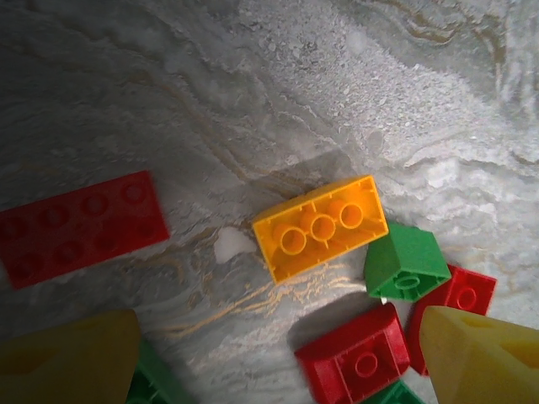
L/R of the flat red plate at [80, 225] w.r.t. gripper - left
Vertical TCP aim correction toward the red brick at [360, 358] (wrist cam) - down
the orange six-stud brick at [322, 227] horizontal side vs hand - right
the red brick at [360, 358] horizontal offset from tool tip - right by 4.4 centimeters
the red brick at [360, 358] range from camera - 17.3 centimeters
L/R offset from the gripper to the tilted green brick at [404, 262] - right by 6.3 centimeters
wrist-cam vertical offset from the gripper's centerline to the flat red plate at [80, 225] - up by 0.5 centimeters
